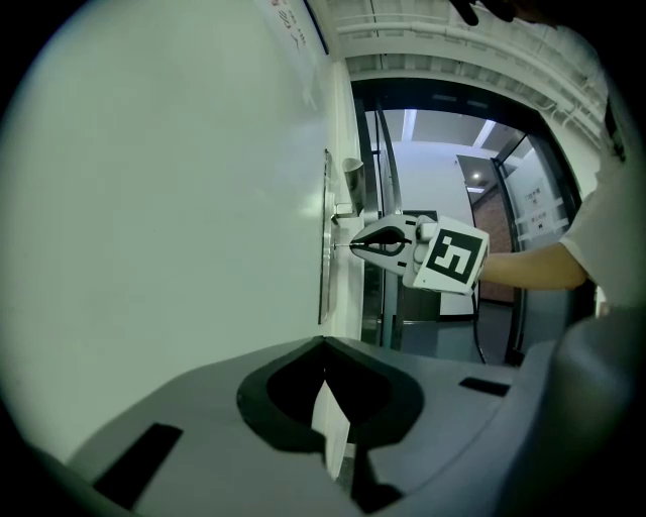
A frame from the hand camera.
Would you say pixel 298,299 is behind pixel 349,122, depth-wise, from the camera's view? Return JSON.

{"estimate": false}

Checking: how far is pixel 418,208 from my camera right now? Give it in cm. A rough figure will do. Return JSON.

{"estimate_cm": 290}

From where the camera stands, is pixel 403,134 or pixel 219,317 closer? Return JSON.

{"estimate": "pixel 219,317"}

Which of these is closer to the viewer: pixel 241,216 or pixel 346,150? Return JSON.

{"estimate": "pixel 241,216"}

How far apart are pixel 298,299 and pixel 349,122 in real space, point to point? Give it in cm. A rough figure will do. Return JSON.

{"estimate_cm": 56}

